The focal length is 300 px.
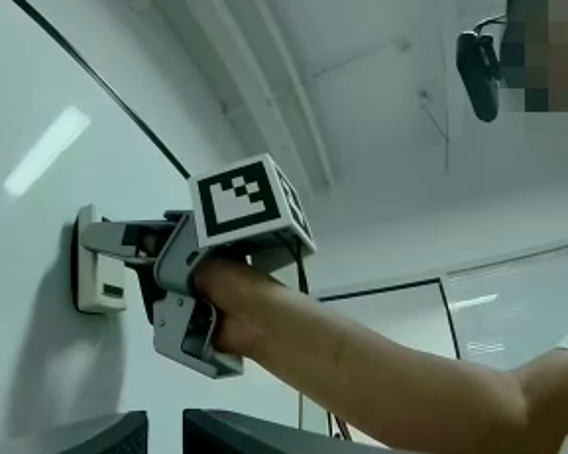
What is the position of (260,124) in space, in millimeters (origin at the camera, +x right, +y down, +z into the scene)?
(-149, -775, 2295)

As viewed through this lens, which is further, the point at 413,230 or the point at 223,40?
the point at 413,230

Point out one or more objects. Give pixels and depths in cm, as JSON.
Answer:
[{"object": "eraser", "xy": [99, 262], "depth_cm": 23.6}]

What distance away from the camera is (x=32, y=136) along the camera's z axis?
23.5 cm

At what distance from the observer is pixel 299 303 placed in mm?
221

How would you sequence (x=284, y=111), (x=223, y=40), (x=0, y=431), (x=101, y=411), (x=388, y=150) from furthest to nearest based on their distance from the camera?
(x=388, y=150)
(x=284, y=111)
(x=223, y=40)
(x=101, y=411)
(x=0, y=431)

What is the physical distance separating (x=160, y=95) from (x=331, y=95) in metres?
1.518

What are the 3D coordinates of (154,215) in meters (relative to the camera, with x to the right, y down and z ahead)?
(-0.186, -0.021, 0.409)

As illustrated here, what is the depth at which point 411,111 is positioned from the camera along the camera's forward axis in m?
2.627

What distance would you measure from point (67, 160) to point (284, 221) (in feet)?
0.852

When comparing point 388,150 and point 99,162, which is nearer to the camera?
point 99,162

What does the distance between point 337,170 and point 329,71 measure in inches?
39.14

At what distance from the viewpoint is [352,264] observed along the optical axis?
2473mm

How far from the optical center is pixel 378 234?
2.574 m

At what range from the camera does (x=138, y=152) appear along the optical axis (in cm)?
41.8

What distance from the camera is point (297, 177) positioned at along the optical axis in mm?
2665

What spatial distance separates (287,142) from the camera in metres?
2.330

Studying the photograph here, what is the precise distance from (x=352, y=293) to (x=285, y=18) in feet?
6.420
